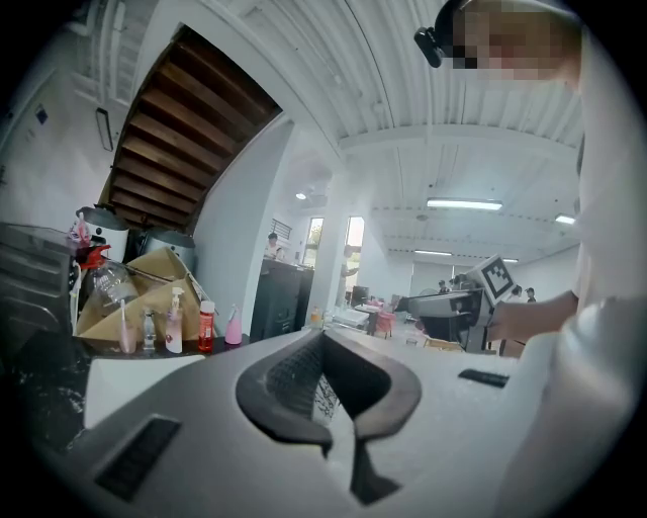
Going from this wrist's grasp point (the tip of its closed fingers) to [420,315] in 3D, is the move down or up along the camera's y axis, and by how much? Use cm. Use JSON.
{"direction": "down", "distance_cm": 4.0}

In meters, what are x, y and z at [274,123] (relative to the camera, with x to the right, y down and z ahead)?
(-0.611, -1.692, 1.540)

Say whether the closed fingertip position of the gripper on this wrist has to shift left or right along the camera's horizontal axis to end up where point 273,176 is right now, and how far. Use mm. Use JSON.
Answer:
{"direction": "left", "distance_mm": 421}

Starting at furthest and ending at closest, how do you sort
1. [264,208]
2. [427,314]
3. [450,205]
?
[450,205] > [264,208] > [427,314]

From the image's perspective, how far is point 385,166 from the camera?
203.9 centimetres

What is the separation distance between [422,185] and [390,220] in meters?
1.33

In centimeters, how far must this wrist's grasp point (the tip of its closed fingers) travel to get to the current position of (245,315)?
114.7

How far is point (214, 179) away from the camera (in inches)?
63.78

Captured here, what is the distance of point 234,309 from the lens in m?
0.66

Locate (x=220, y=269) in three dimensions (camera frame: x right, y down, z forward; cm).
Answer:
(-97.1, 13.2, 130.0)

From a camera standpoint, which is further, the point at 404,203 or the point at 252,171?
the point at 404,203

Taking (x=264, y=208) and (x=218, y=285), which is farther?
(x=218, y=285)

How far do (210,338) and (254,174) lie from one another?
1.49 metres

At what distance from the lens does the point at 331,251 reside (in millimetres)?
1785

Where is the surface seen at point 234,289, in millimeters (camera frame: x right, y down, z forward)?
(-710, 275, 1111)

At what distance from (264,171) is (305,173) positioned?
1.16 meters

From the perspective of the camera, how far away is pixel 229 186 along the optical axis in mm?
1679

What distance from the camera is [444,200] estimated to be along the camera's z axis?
1862 millimetres

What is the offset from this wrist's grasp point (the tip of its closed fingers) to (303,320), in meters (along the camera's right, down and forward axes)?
(-0.238, 0.751, 1.695)

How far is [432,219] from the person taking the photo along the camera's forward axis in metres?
2.91

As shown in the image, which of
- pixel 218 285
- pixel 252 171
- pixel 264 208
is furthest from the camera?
pixel 252 171

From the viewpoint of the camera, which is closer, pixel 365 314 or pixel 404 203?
pixel 365 314

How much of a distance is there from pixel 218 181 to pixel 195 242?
1032mm

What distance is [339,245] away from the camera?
1.79 meters

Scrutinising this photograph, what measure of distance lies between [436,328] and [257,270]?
1.13 m

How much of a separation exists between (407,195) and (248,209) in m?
2.80

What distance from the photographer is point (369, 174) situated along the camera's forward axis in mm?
2323
